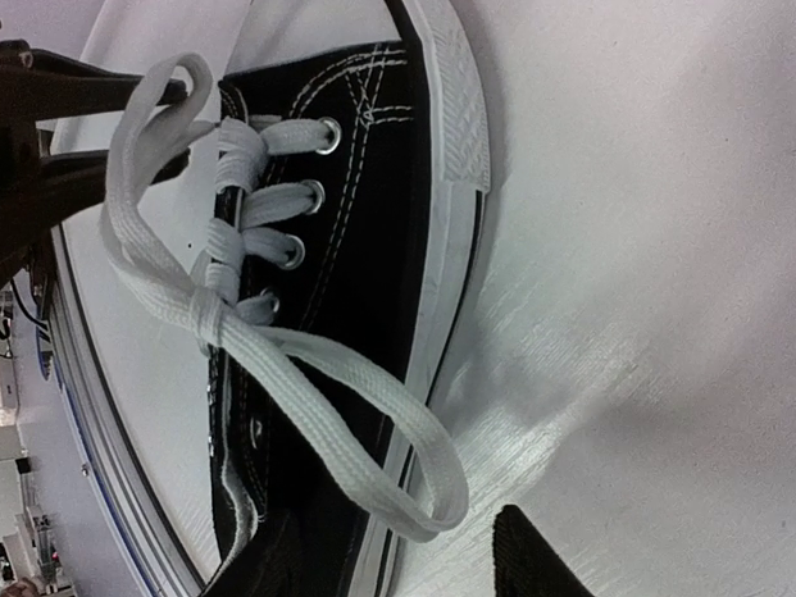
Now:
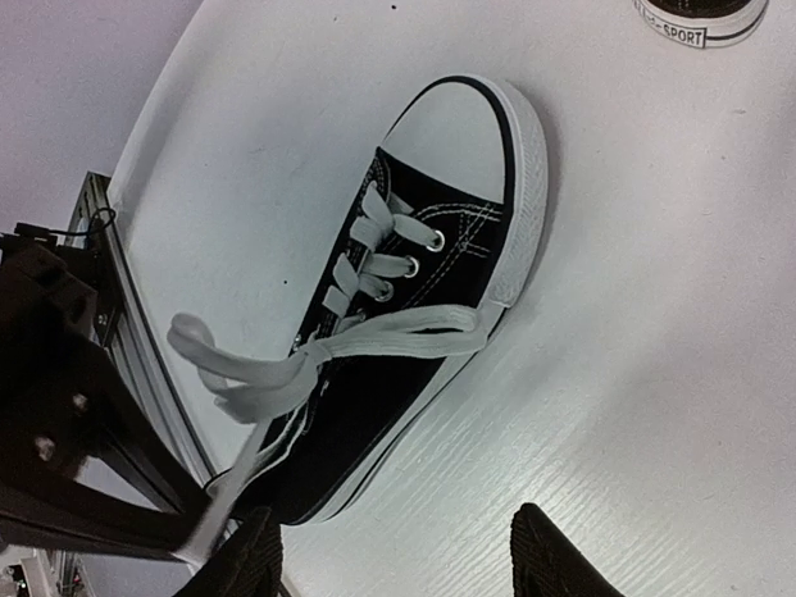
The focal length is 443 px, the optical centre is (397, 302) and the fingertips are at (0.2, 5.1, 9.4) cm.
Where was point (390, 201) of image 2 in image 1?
[251, 122]
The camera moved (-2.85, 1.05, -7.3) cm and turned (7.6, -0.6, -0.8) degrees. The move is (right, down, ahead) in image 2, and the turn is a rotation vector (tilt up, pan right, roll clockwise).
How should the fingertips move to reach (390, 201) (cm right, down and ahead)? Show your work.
Match in image 1: (251, 122)
Lens distortion: large, but it mostly cancels out here
Without the rotation = (251, 122) rotated by (-7.6, 0.6, 0.8) degrees = (264, 186)
Parallax in x = 264 - 390 = -126 px
Pixels from centre = 264 - 397 = -133 px
Depth = (focal length × move right - pixels from centre × move ahead) / parallax = (443 × (-2.85) - (-133) × (-7.3)) / (-126) = (-1262.55 - 970.9) / (-126) = -2233.45 / (-126) = 17.7 cm
Right of the camera = (x - centre x) × depth / focal length = (390 - 397) × 17.7 / 443 = -0.3 cm
Down from the camera = (y - centre y) × depth / focal length = (201 - 302) × 17.7 / 443 = -4.0 cm
Offset = (right, down, depth) - fingertips = (-0.3, -4.0, 17.7) - (0.2, 5.1, 9.4) = (-0.5, -9.1, 8.3) cm
Between the fingers? no
